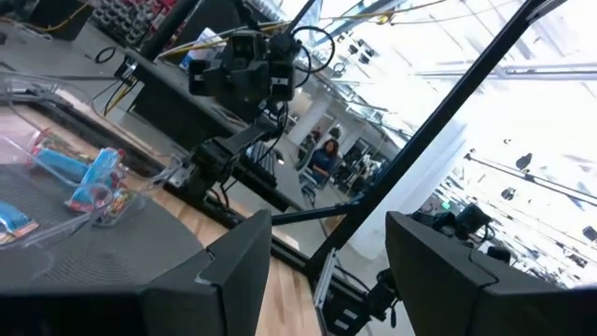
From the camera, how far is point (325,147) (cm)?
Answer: Its depth is about 451.7 centimeters.
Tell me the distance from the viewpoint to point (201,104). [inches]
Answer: The depth is 39.4 inches.
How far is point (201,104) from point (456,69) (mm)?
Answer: I get 4304 millimeters.
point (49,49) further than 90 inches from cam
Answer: yes
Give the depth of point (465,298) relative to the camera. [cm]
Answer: I'd estimate 6.4 centimeters.
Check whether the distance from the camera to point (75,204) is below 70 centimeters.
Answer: yes
